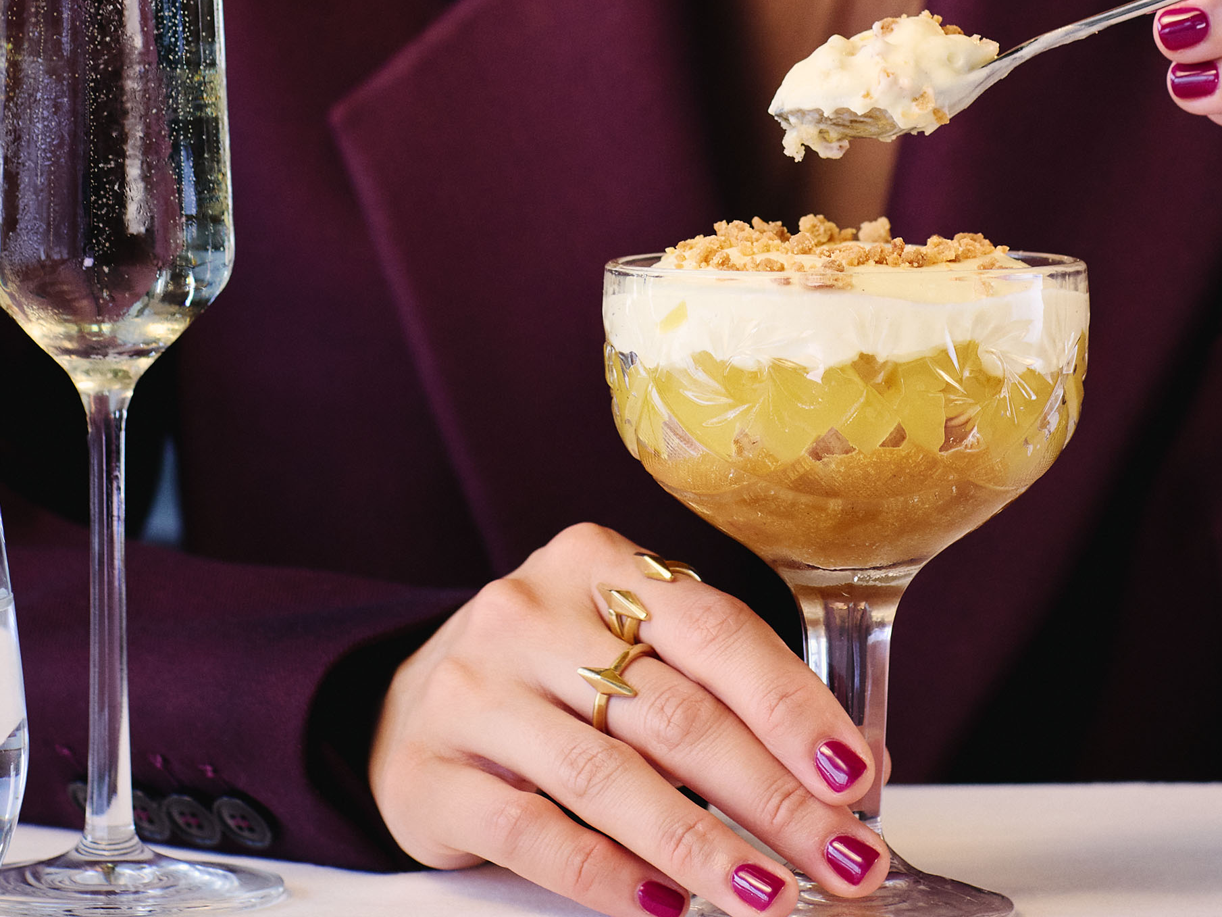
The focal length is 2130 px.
Question: Using depth, how far is the glass rim seen at (1027, 256) from the golden apple compote layer seen at (845, 447)? Tell me briefly.
Answer: Around 7.3 centimeters, point to point.

Question: Please report the distance between the lens and the layered dessert seen at (844, 381). Answer in a sentence.
Answer: Its depth is about 40.8 centimeters.

Question: At what distance from the camera does pixel (310, 718) appear? Answer in a sentence.
Answer: Pixel (310, 718) sits about 47.8 centimeters away.

Question: Need depth of the golden apple compote layer seen at (845, 447) from the camera. Tell me briefly.
Answer: Around 41.3 centimeters.

Question: What's the camera's distance to the gold ring with pointed stone seen at (611, 684)? Answer in a sentence.
Answer: Its depth is about 43.7 centimeters.

